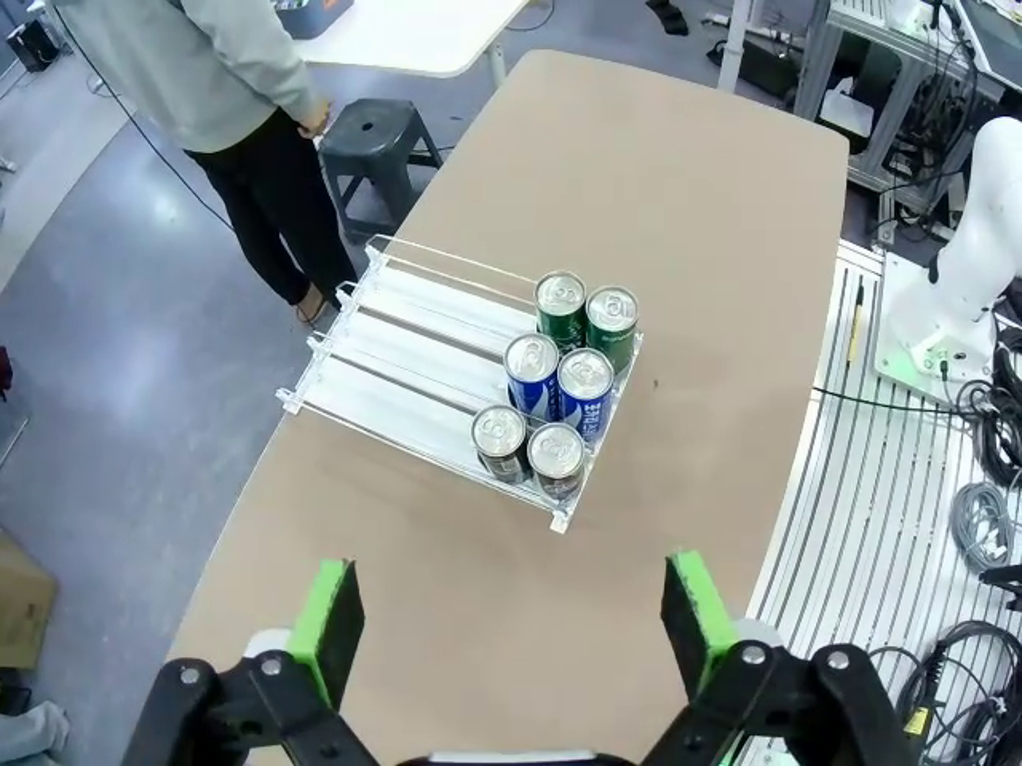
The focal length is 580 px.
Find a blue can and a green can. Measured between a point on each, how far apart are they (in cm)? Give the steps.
Blue can: at (586, 371), depth ≈ 52.3 cm
Green can: at (612, 307), depth ≈ 54.8 cm
Difference across the image ≈ 6.9 cm
Depth difference = 54.8 - 52.3 = 2.5 cm
Distance = sqrt(difference across the image^2 + depth difference^2) = sqrt(6.9^2 + 2.5^2) = 7.3 cm
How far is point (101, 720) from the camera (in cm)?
129.9
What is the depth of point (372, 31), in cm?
103.9
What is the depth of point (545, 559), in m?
0.598
